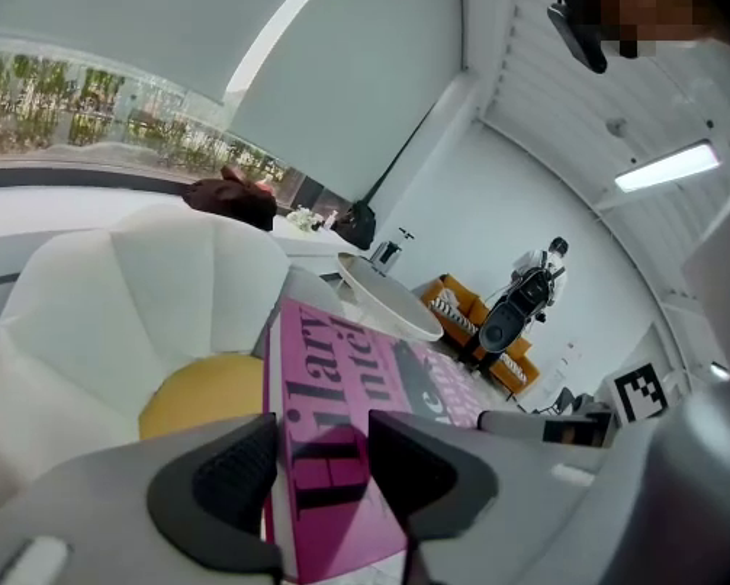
- measured depth of the spot at pixel (357, 248): 7 ft
- the book at (353, 471) vs the spot at pixel (203, 137) closest: The book at (353, 471)
- closest between the spot at pixel (420, 279) and the spot at pixel (248, 288): The spot at pixel (248, 288)
- estimated depth of the spot at pixel (498, 232): 9 ft
- distance from camera to the spot at pixel (488, 163): 9 ft
- the spot at pixel (508, 235) depth: 9 ft
- dist the book at (353, 471) to the spot at pixel (488, 163): 12 ft
